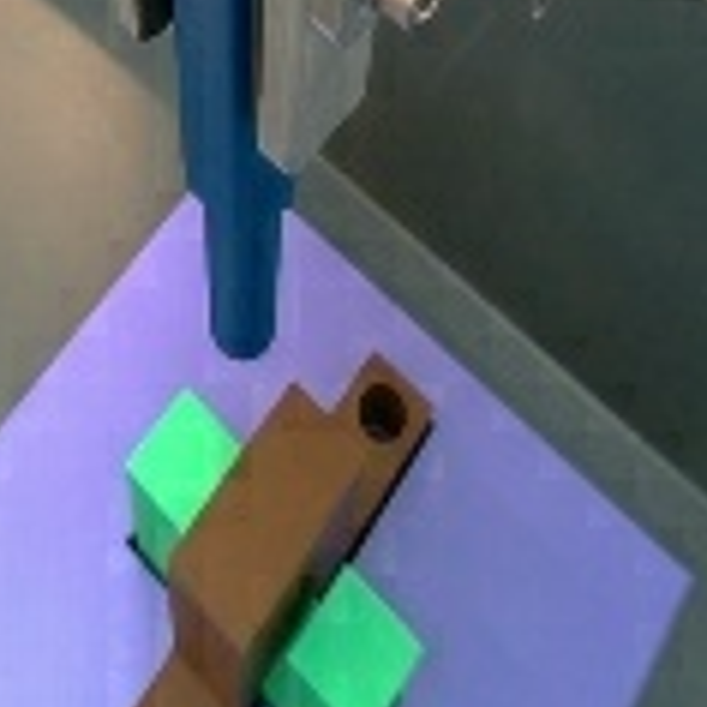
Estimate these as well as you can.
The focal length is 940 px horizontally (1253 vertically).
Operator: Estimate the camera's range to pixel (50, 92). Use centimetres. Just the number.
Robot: 48.6
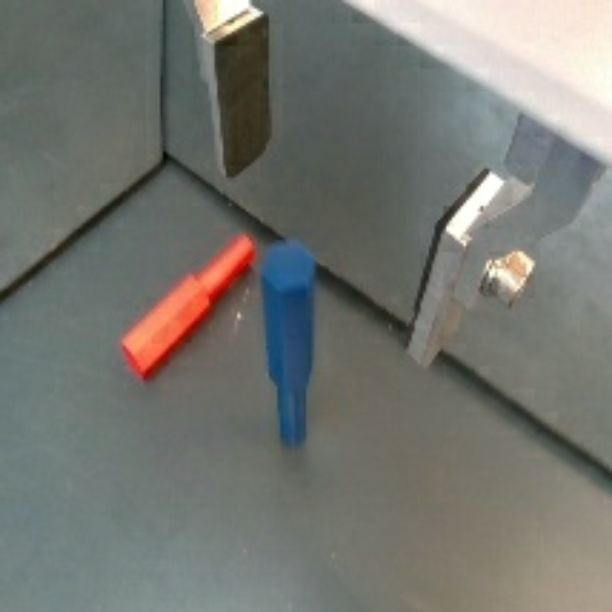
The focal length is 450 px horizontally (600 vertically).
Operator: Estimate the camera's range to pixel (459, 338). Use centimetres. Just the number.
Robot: 27.2
